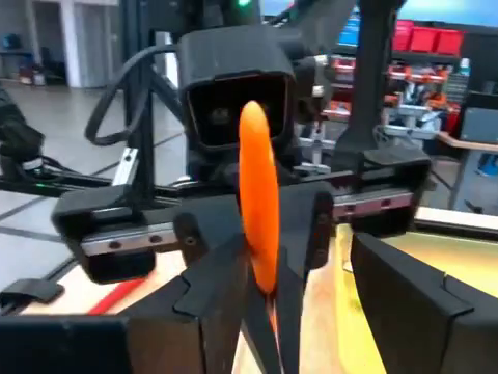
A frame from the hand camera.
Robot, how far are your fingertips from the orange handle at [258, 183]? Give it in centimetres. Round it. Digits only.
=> 3
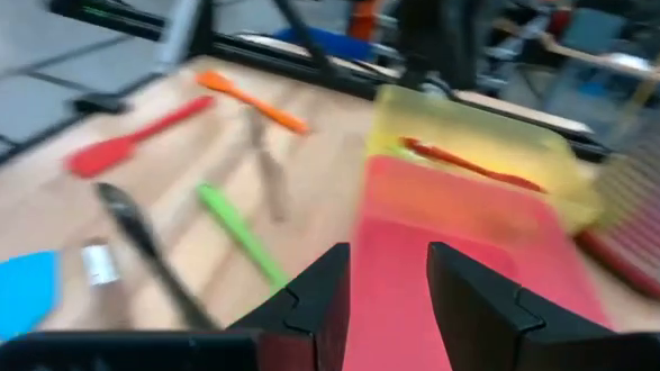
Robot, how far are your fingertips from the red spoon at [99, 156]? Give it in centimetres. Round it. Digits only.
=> 38
